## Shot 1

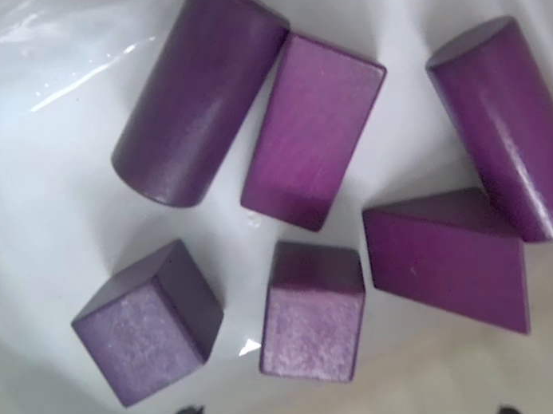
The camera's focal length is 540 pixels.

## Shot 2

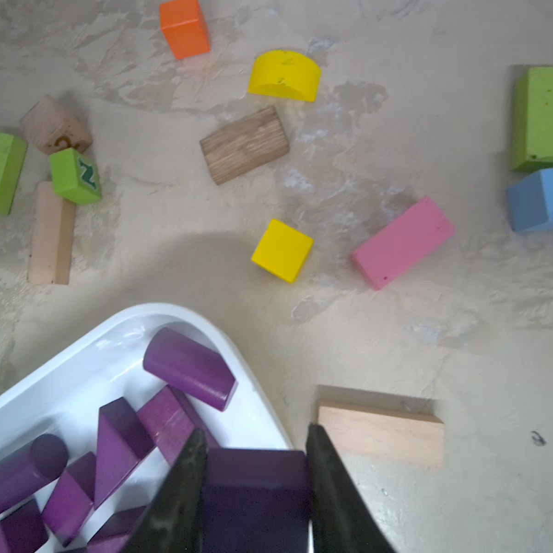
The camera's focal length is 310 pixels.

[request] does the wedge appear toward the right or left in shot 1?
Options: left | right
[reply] right
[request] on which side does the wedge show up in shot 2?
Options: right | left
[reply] left
